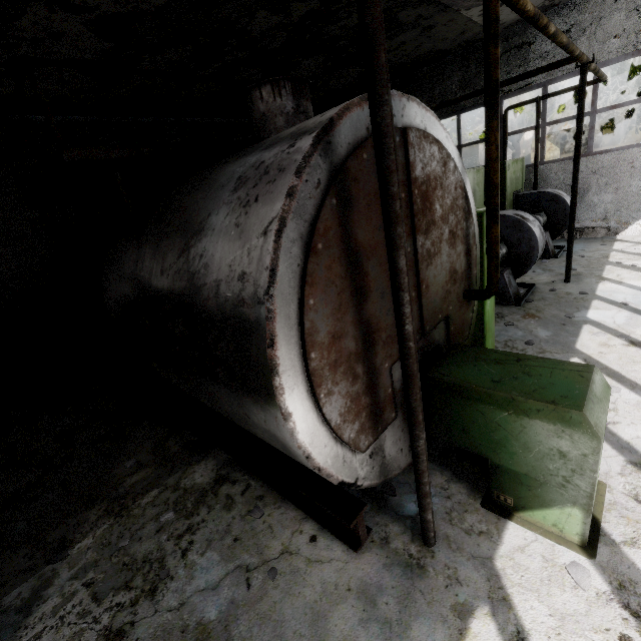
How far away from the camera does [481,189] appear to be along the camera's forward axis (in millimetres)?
8211

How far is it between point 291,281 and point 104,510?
13.6 feet

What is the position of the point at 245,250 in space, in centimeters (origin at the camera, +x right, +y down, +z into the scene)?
(-49, -46, 210)

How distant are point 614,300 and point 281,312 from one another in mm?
7638

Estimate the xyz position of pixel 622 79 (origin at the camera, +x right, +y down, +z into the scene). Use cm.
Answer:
(1302, -1039, 1382)

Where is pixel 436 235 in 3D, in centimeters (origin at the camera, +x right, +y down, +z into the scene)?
(118, -87, 328)

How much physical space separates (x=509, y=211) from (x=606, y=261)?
145 inches

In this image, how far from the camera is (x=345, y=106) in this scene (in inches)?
87.0

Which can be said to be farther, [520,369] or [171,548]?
[171,548]

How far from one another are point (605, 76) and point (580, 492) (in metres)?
10.8

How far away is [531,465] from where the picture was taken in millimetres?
2666

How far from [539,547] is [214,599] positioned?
2.83 metres

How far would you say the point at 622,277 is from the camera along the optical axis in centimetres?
743

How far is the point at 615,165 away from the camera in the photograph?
9.99 meters

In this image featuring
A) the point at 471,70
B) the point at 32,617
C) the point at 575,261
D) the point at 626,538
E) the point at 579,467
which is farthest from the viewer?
the point at 471,70

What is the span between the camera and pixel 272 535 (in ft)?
10.7

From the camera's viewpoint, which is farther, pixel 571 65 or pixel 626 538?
pixel 571 65

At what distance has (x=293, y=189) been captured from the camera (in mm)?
1959

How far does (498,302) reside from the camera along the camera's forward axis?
737cm

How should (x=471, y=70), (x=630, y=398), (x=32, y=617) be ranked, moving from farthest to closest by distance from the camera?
1. (x=471, y=70)
2. (x=630, y=398)
3. (x=32, y=617)

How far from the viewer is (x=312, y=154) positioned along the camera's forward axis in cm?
203

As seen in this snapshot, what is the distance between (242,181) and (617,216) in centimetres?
1318

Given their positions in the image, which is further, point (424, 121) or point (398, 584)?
point (424, 121)
